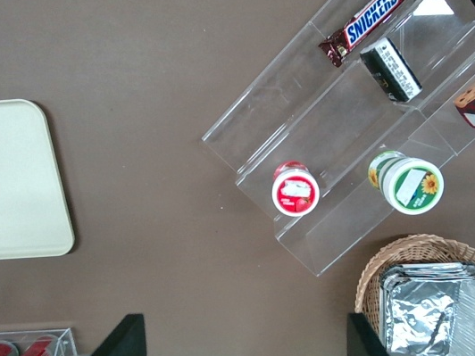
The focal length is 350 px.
To bring the fingertips to the red-lidded bottle at (295, 188), the gripper must move 4 cm right, 3 cm up and 25 cm forward.
The side of the gripper that the green gum at (406, 182) is on is the right.
To point right at the green gum at (406, 182), the image-frame shift for the gripper is up.
The z-distance from the camera to the green gum at (406, 182) is 33 cm.
